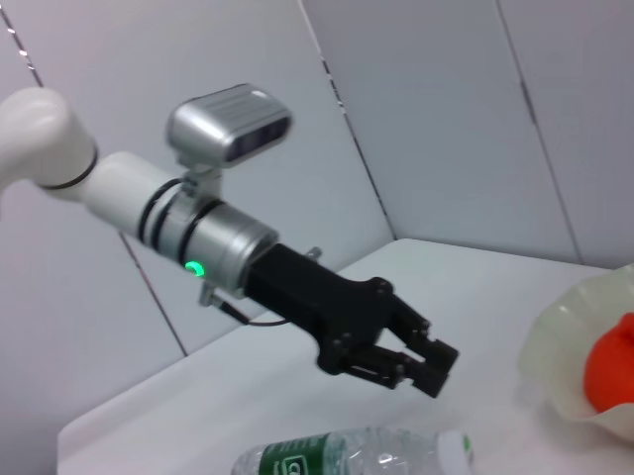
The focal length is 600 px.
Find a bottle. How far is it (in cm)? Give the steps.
Location: (357, 458)
Endpoints: (249, 450), (472, 450)
Size in the image = 472 − 249 = 223 px
Real size ≈ 17.0 cm
Depth = focal length × real size / size in the image = 600 × 17.0 / 223 = 45.7 cm
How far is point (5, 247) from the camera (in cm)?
78.9
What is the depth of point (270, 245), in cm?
42.9
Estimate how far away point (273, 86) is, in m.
0.936
